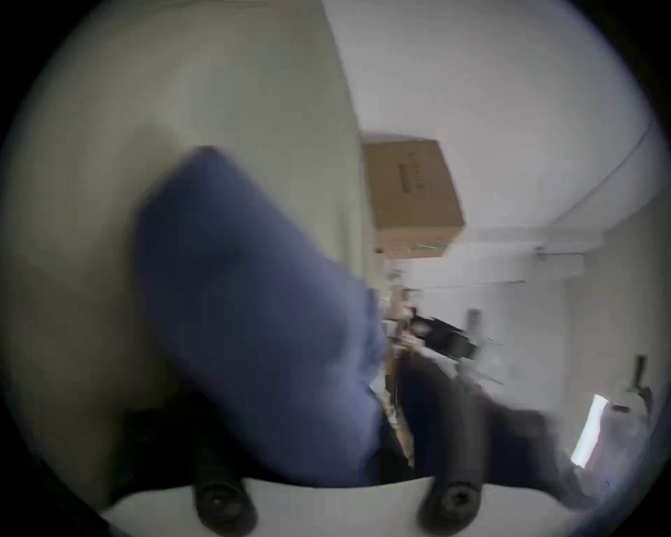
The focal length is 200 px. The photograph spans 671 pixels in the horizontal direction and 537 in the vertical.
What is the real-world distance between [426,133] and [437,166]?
231 mm

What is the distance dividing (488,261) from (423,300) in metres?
1.496

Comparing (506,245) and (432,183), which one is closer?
(432,183)

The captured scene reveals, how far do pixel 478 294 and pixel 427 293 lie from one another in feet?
3.349

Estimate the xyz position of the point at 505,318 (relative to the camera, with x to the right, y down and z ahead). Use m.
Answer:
(3.195, 0.921, 2.792)

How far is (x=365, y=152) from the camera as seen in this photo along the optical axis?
107.1 cm

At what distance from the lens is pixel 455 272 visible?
10.059 ft

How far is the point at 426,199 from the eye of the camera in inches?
36.11

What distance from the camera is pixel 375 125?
3.045ft

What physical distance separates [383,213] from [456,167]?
2.736 ft

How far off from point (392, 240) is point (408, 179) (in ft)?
1.152

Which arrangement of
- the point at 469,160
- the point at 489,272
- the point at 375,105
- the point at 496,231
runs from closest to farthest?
the point at 375,105 → the point at 469,160 → the point at 496,231 → the point at 489,272

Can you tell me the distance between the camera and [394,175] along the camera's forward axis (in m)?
0.991

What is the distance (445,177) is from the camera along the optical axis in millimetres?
921

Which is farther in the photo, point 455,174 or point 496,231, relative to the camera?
point 496,231

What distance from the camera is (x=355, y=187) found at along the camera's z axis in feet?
1.423

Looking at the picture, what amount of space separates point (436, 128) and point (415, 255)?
838mm

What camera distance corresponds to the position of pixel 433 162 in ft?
3.143

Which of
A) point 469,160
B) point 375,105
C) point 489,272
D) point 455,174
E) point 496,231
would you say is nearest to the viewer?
point 375,105

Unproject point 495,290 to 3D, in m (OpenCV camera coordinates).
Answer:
(3.019, 0.388, 2.982)

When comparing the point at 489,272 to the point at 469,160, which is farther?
the point at 489,272

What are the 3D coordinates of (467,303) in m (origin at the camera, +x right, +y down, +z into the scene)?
(2.353, 0.605, 3.044)

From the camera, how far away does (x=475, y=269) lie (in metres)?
3.017
